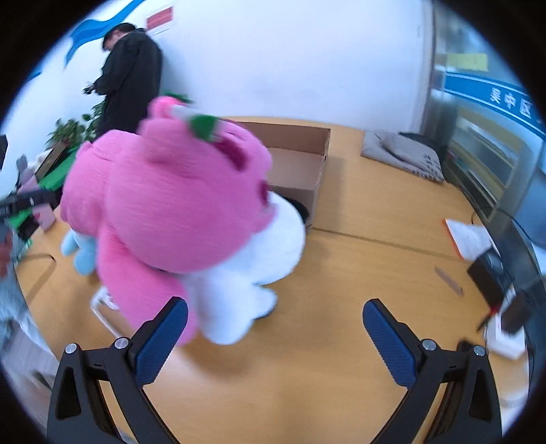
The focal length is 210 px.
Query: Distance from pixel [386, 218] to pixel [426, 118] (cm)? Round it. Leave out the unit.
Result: 78
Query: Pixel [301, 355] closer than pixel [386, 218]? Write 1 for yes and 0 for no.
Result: 1
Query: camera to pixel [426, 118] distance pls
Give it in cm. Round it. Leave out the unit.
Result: 68
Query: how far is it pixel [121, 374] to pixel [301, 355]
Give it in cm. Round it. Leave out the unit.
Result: 20
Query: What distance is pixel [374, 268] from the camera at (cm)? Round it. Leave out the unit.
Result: 29
